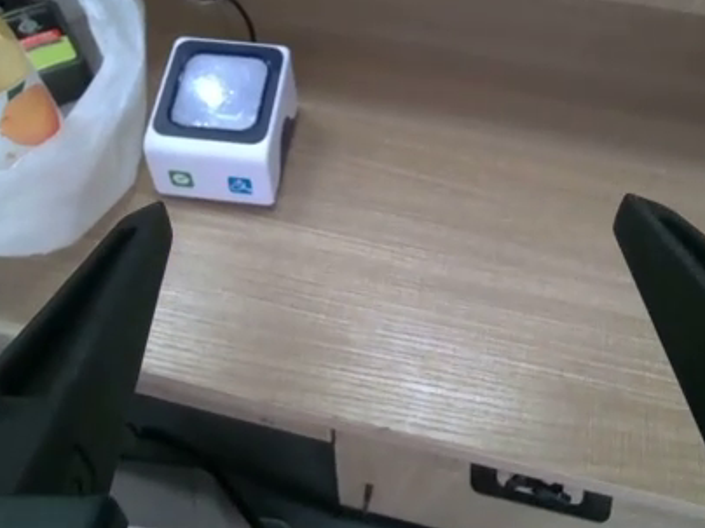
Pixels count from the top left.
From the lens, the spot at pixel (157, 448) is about 1.031 m away.
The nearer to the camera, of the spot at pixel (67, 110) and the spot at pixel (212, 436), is the spot at pixel (67, 110).
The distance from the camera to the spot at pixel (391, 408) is 0.394 m.
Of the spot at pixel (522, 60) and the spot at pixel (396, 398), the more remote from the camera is the spot at pixel (522, 60).
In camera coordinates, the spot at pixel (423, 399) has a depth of 0.398 m.
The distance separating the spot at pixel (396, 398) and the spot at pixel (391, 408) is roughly 0.008 m.
